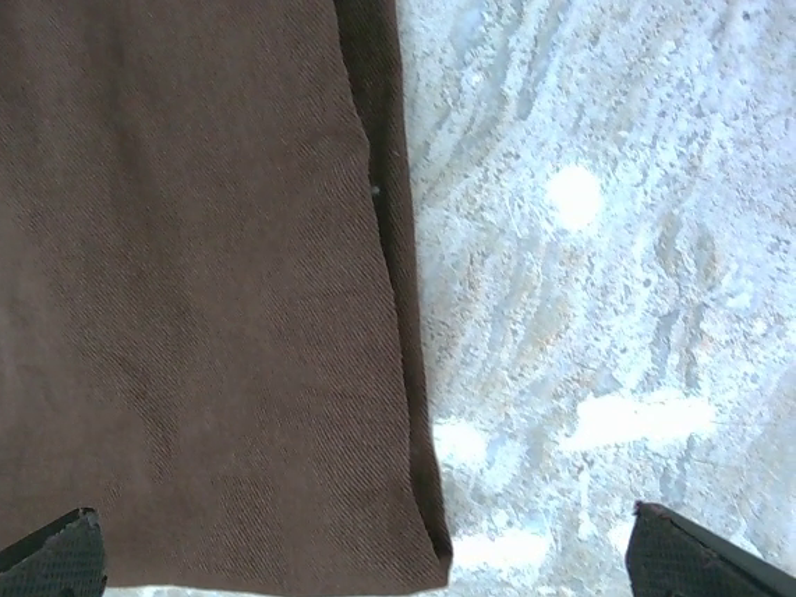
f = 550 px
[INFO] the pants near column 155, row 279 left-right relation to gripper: left
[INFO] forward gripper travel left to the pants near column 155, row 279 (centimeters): 12.5
